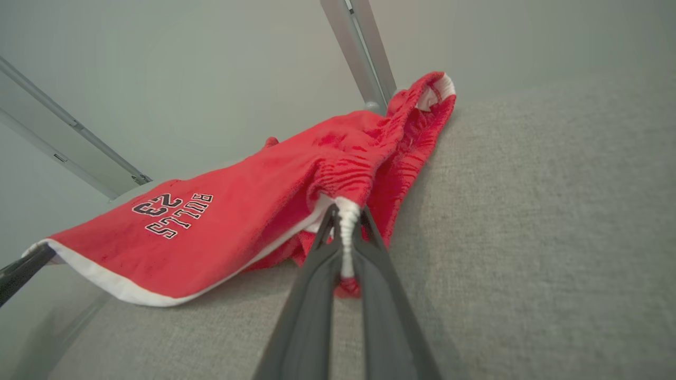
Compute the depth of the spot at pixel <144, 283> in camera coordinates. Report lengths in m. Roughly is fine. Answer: 0.19 meters
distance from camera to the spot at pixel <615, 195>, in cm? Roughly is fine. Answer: 11 centimeters
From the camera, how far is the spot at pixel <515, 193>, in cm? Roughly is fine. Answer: 13 centimeters
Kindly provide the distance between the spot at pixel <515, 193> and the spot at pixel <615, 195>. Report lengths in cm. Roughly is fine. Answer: 4 centimeters
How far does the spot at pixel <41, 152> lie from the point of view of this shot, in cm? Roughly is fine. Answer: 83 centimeters
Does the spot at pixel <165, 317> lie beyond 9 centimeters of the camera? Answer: yes
